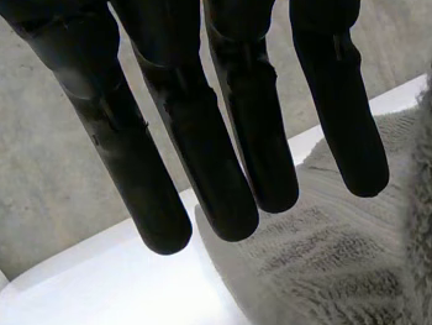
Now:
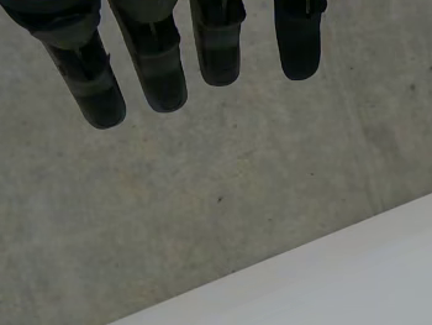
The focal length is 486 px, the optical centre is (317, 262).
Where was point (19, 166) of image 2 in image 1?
[6, 57]
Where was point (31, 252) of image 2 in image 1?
[33, 151]
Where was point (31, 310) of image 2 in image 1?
[42, 212]
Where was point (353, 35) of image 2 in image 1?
out of view
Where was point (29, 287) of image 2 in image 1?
[36, 188]
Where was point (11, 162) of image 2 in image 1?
out of view
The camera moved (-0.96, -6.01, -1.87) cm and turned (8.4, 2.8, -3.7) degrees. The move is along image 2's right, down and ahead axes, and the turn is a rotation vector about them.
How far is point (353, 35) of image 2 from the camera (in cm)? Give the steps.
Same point in image 1: out of view, so can't triangulate
Depth by eye: about 64.5 cm
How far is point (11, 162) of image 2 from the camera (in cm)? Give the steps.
Same point in image 1: out of view, so can't triangulate
Depth by eye: about 57.5 cm
